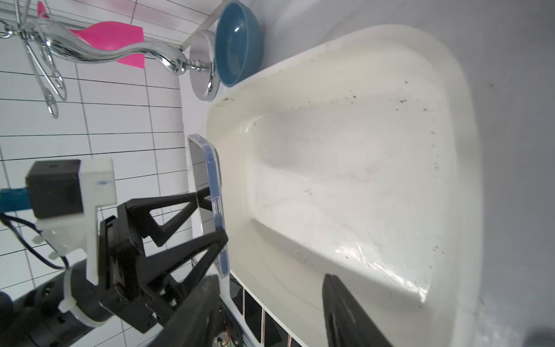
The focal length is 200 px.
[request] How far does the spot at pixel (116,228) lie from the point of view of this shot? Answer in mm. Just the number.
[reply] 186
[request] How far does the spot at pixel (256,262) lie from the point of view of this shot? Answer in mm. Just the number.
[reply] 356
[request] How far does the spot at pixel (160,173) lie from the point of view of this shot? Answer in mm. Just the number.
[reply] 725
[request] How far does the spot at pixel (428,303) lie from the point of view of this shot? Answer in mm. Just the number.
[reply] 196
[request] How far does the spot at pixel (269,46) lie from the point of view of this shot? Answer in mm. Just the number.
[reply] 321
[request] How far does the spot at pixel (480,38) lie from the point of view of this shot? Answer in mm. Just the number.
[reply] 150
